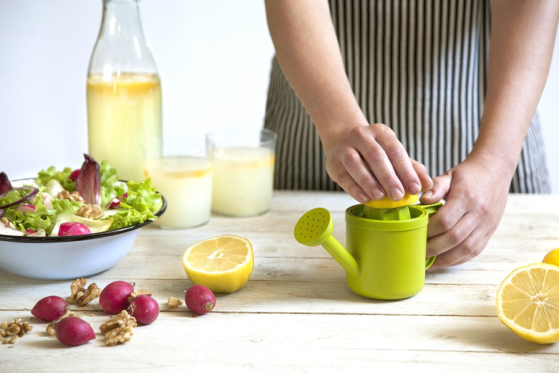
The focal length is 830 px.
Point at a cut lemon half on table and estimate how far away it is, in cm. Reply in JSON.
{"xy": [219, 263], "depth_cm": 77.6}
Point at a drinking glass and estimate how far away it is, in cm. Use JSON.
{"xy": [180, 180], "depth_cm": 94.2}
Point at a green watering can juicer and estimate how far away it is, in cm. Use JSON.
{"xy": [375, 247], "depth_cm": 73.3}
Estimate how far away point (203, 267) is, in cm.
77.1
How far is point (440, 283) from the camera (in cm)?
79.3
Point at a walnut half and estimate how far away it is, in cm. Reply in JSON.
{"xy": [118, 329], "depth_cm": 68.2}
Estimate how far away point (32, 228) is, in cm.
78.0
